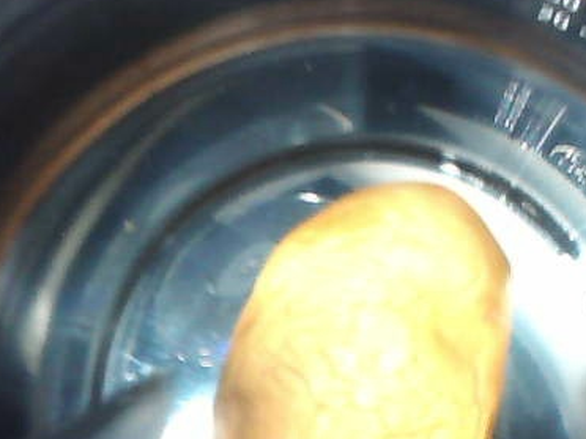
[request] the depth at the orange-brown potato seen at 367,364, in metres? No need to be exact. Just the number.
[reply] 0.10
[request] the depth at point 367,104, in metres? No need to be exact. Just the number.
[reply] 0.18
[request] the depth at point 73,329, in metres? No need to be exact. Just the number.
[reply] 0.18
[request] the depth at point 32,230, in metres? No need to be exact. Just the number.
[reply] 0.17
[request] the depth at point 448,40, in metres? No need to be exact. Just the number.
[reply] 0.16
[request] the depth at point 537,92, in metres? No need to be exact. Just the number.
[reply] 0.16
